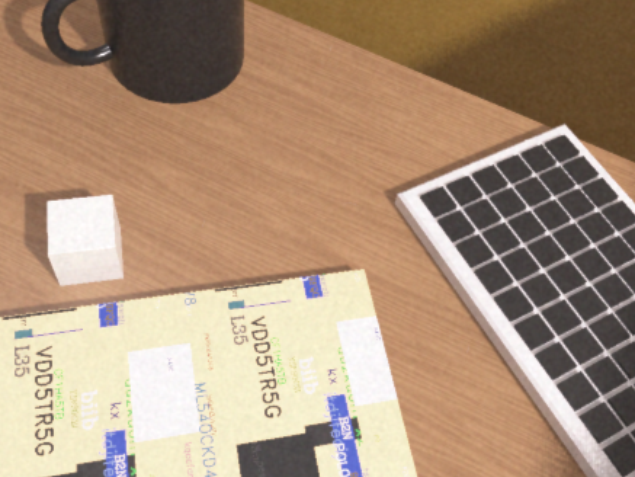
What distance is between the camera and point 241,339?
0.414 m

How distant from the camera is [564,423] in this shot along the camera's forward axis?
402 mm

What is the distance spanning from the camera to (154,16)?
1.484 feet

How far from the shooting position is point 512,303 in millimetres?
433

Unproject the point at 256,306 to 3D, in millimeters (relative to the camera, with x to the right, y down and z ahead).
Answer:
(-32, 36, 425)

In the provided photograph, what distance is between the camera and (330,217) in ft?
1.560

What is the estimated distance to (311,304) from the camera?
0.428m

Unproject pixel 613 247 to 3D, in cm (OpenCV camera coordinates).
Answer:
(17.3, 0.5, 45.8)

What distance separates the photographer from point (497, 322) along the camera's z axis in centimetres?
43.0

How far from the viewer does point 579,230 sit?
1.518ft

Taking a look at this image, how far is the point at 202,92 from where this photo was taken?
1.680 feet

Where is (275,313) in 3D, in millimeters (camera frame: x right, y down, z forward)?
(-22, 40, 423)

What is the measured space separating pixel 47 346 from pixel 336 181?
19.4cm
